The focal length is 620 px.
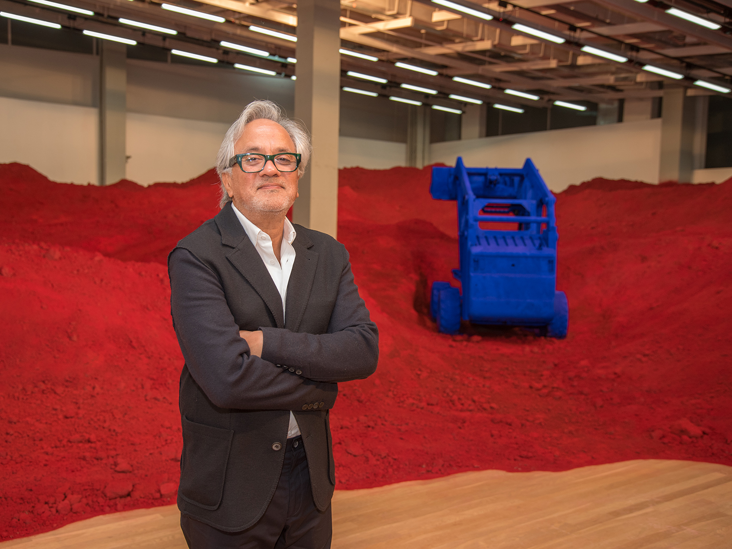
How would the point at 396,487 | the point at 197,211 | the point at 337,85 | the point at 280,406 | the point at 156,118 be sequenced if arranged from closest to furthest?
the point at 280,406 < the point at 396,487 < the point at 337,85 < the point at 197,211 < the point at 156,118

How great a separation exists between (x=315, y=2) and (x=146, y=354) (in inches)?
211

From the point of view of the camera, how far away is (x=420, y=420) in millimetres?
5635

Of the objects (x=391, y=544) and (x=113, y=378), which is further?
(x=113, y=378)

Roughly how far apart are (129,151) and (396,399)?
1263 centimetres

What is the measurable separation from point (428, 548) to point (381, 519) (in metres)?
0.44

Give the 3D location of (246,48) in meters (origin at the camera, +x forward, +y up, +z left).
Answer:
(13.42, 4.92, 2.60)

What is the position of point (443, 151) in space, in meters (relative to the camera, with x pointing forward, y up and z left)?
(22.36, 4.43, -2.78)

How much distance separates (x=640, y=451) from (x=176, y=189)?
39.7 ft

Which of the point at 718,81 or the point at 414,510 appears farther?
the point at 718,81

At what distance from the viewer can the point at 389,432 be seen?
5.25 meters

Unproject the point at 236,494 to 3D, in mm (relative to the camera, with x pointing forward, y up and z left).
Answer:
(1733, -619, 365)

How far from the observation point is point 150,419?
15.8 ft

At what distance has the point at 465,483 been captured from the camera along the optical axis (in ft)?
13.7

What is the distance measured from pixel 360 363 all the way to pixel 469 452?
3.29 metres

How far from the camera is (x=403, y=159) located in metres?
22.3

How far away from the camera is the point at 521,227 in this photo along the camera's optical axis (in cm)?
924

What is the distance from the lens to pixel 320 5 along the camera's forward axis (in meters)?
8.40

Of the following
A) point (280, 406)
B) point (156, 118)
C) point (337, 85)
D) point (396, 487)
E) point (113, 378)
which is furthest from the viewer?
point (156, 118)

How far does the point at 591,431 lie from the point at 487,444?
1.08 metres

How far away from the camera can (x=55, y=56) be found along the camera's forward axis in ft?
49.1

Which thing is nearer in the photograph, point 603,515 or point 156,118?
point 603,515

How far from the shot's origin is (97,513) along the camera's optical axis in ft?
11.7
